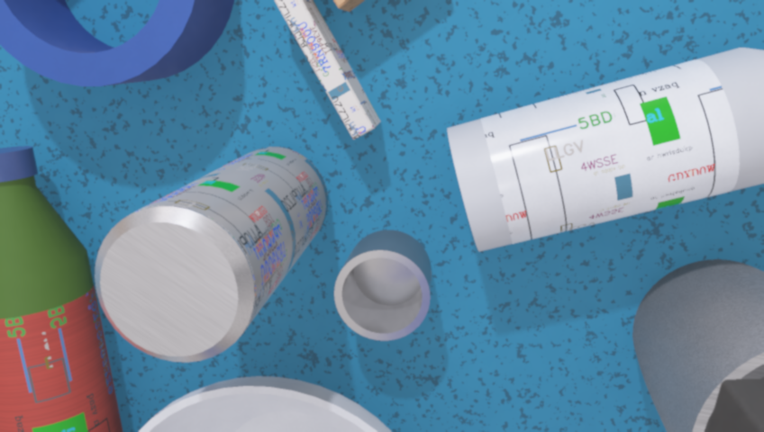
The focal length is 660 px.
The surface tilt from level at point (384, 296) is 0 degrees.
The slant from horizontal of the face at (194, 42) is 90 degrees.
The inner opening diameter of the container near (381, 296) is 0.037m.
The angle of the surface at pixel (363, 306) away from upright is 1 degree.
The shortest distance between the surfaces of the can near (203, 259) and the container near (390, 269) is 0.019m.
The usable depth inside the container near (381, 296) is 0.033m.
